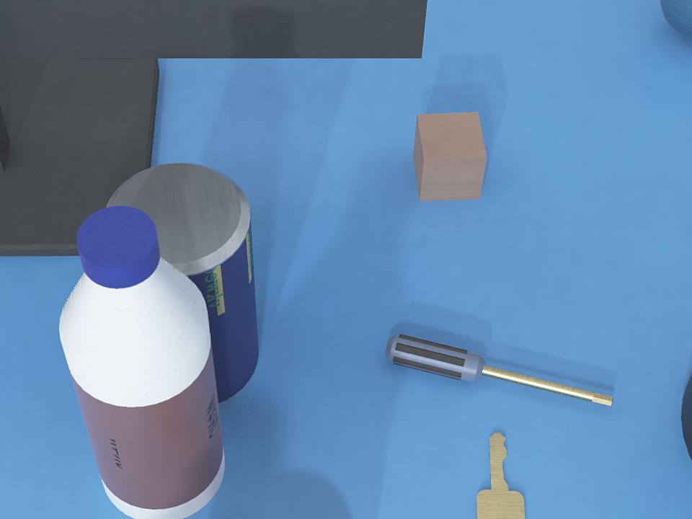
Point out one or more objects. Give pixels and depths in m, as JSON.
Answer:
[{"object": "bottle", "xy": [143, 370], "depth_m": 0.489}]

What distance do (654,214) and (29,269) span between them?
14.08 inches

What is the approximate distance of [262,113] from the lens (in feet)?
2.49

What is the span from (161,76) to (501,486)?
34.2 centimetres

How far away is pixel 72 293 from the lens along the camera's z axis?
500mm

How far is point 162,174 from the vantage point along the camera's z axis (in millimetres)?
566

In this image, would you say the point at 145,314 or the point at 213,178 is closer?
the point at 145,314

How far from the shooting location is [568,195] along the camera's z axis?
2.375ft

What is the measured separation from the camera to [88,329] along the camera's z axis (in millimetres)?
485

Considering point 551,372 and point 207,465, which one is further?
point 551,372

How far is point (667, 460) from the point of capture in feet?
2.04

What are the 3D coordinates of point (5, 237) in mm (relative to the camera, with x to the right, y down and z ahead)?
(-188, -12, 683)

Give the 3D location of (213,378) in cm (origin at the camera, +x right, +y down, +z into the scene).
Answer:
(-5.8, 5.2, 54.1)

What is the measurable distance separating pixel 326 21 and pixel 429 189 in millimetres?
116

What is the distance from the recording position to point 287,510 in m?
0.60

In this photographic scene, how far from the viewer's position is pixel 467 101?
768 mm

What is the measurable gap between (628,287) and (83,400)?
31.7cm

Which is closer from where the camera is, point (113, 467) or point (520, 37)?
point (113, 467)
